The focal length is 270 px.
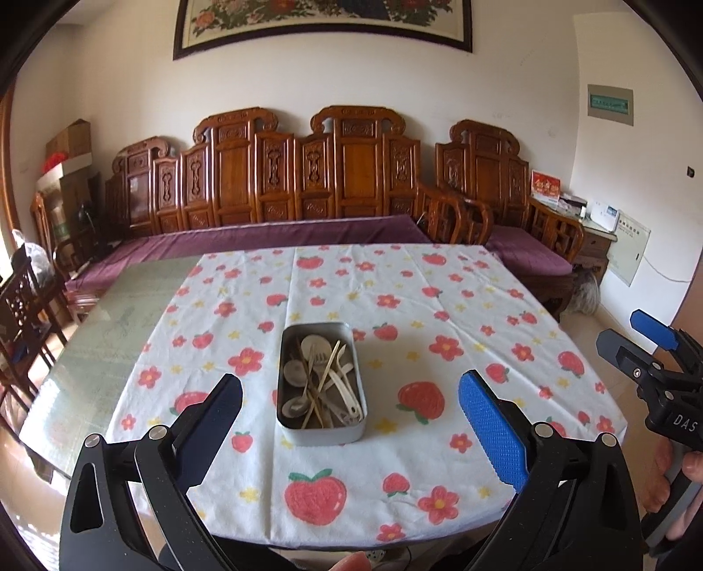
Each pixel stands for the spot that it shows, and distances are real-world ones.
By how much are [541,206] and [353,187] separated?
1.186 metres

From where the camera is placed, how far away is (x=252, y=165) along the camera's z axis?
50.98 inches

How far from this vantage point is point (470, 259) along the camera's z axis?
2.720 ft

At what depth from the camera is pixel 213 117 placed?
3.723ft

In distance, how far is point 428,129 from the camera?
131.6cm

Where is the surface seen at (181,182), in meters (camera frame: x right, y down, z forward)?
(-1.011, -0.692, 1.275)

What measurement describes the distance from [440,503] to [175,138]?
1.959m

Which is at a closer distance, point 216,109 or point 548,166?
point 216,109

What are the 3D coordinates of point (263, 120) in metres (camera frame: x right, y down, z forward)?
(-0.481, -0.982, 1.192)

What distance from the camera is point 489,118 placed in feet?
4.135

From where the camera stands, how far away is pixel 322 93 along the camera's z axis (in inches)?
46.29

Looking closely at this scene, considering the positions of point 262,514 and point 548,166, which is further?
point 548,166

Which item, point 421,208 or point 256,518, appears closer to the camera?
point 256,518

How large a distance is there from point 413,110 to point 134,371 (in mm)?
1701

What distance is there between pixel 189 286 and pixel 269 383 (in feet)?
1.448

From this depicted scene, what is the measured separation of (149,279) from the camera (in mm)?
709

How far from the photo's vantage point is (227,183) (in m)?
1.318
